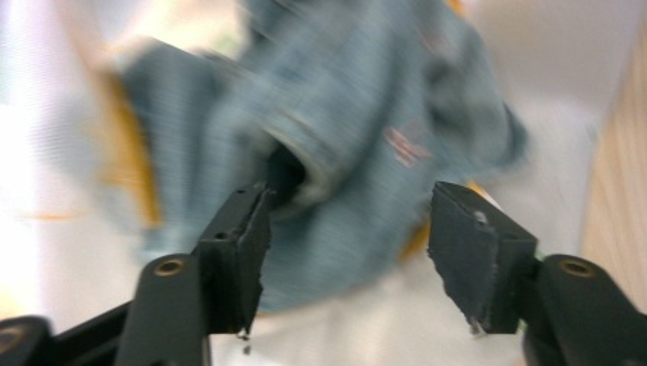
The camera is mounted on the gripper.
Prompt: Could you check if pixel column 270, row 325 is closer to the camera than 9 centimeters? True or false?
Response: false

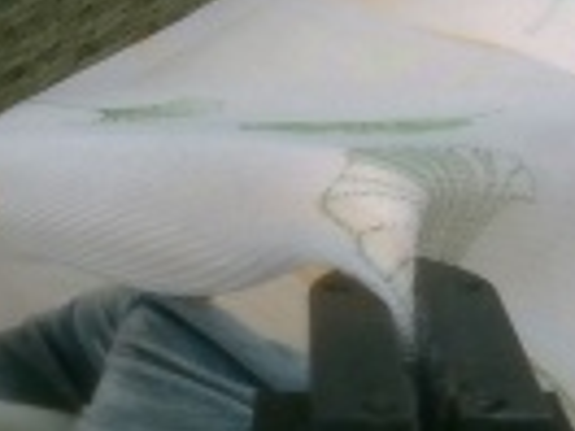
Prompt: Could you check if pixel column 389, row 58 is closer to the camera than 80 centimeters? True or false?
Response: true

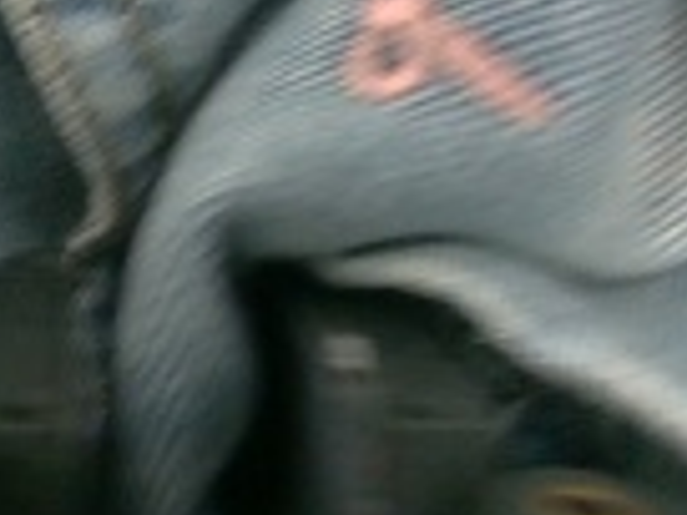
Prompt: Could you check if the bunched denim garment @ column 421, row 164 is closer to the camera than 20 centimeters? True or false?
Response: true

